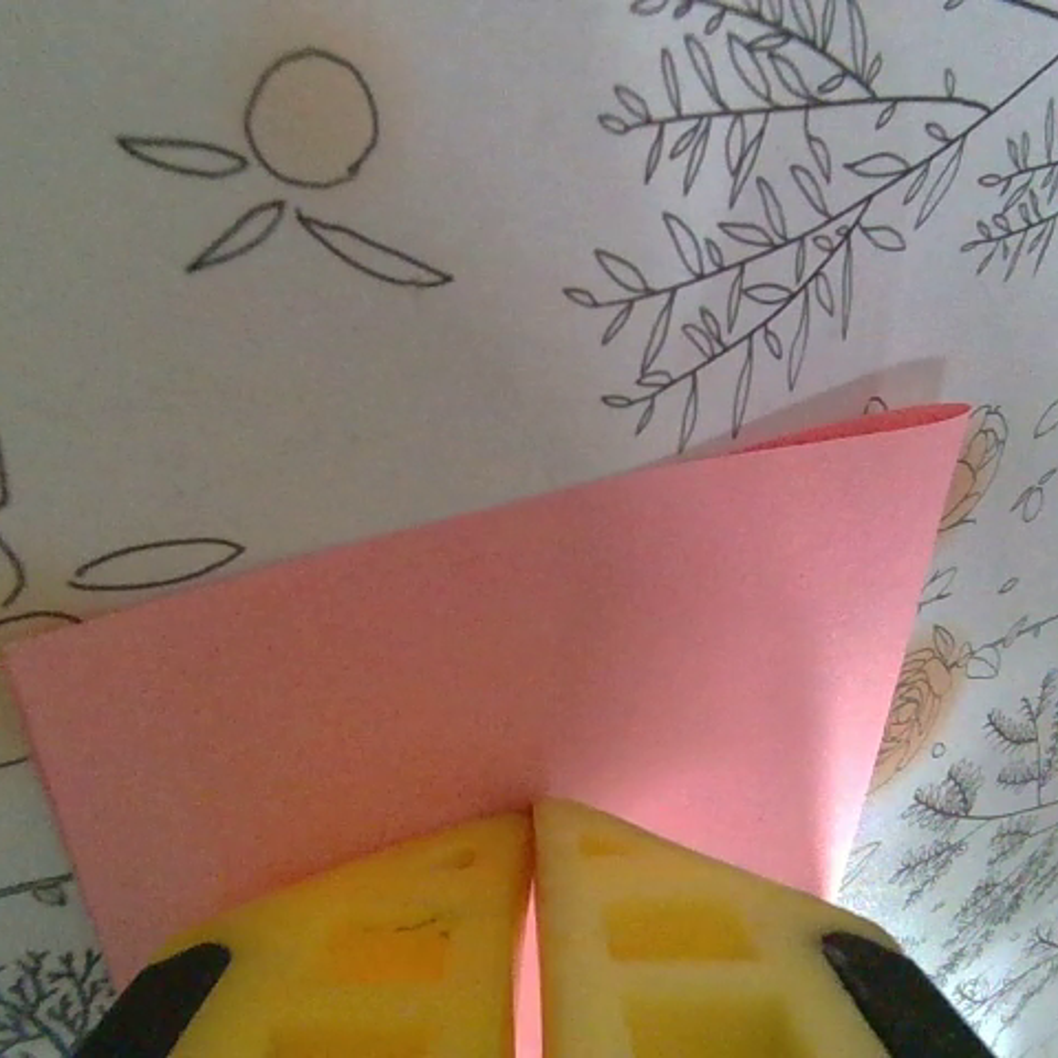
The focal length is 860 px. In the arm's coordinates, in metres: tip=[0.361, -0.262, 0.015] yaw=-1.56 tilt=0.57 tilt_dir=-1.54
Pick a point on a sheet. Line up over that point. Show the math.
Sheet: pixel (523, 629)
Where the gripper would land: (524, 844)
Gap right in the image ≈ -0.001 m
Gap up in the image ≈ 0.028 m
Image right, in the arm's axes = (cos(yaw), sin(yaw)) = (cos(-1.56), sin(-1.56)) = (0.011, -1.000)
Image up, in the arm's axes = (-sin(yaw), cos(yaw)) = (1.000, 0.011)
Move = gap right × image right + gap up × image up = -0.001 × (0.011, -1.000) + 0.028 × (1.000, 0.011) = (0.028, 0.001) m
New position = tip + move = (0.361, -0.262) + (0.028, 0.001) = (0.389, -0.261) m
Length of the move = √(0.028² + 0.001²) = 0.028 m
Lined up already (within 0.02 m)? 0.028 ≥ 0.02, so no
